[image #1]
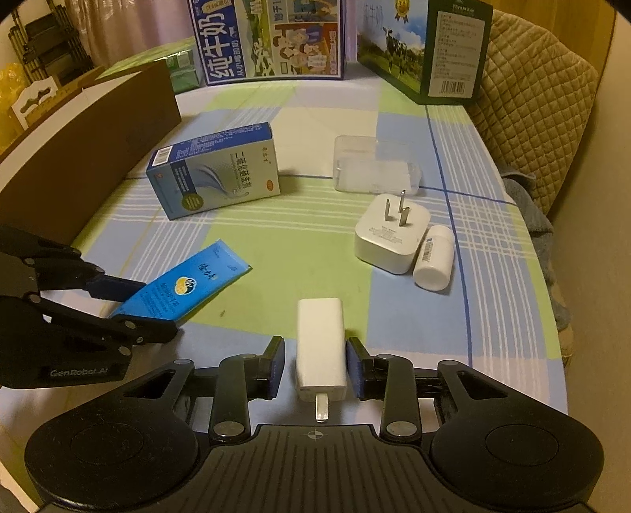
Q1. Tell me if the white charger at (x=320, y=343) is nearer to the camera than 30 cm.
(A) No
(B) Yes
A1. B

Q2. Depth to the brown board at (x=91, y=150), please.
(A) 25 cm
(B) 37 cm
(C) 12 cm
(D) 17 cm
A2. A

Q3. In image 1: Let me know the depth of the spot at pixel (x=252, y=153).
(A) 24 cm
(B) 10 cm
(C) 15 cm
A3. A

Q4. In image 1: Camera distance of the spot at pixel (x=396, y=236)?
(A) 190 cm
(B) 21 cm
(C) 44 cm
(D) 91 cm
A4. B

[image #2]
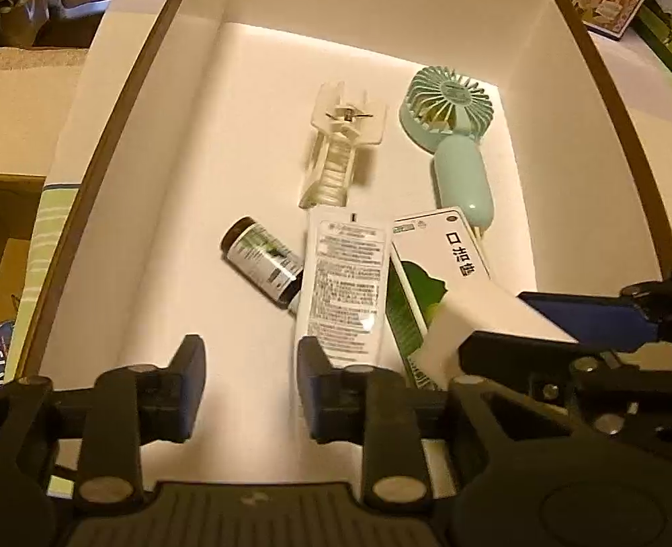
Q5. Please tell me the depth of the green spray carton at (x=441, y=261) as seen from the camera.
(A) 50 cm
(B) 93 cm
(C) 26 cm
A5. C

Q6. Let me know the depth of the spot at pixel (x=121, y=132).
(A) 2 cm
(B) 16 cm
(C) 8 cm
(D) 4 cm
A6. B

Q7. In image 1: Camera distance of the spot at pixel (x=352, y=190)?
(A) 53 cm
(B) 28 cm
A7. B

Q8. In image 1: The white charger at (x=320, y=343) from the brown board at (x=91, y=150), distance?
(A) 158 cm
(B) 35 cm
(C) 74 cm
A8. B

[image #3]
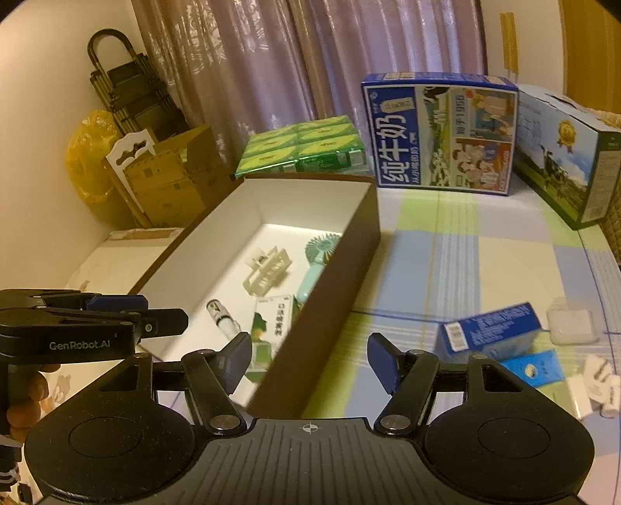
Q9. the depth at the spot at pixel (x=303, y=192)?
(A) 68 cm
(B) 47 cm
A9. B

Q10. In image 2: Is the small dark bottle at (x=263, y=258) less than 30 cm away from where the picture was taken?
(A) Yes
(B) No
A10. A

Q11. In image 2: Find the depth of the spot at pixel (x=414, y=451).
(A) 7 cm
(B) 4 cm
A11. A

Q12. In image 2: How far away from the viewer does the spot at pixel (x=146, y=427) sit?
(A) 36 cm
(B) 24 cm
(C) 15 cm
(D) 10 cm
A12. D

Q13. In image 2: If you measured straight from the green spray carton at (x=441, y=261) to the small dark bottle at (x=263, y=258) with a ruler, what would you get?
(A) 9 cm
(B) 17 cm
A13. A

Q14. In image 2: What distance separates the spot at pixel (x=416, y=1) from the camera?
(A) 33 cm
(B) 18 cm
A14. A

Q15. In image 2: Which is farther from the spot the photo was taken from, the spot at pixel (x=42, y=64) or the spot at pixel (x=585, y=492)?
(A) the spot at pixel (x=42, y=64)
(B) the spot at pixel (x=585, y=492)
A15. A

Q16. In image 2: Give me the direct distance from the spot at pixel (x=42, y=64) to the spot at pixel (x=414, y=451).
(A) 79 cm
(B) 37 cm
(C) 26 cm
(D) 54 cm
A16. A

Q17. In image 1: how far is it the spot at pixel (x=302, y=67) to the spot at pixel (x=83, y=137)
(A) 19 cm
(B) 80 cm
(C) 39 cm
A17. C

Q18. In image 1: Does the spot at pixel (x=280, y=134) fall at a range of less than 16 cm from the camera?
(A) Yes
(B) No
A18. B

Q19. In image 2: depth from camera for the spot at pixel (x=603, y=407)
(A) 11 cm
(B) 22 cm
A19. A

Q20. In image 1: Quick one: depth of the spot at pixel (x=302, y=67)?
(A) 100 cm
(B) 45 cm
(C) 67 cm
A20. B

